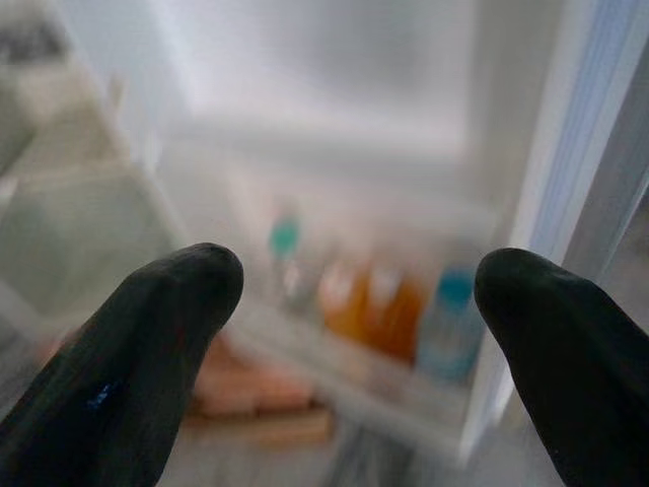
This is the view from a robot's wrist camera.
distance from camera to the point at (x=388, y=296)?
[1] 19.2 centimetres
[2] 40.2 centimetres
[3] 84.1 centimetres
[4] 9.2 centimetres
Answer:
2
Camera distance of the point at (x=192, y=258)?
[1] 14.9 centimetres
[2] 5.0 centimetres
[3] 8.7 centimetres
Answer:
3
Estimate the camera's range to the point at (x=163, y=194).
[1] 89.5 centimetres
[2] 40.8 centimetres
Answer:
2
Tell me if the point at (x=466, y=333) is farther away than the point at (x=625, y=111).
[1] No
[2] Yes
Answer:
2
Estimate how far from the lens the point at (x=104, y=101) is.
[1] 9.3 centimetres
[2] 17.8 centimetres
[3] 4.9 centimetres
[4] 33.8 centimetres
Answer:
4
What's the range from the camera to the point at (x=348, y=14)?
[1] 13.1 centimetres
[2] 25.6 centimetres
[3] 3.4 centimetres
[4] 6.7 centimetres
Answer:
2
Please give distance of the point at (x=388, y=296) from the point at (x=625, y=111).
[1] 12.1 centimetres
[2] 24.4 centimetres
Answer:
2
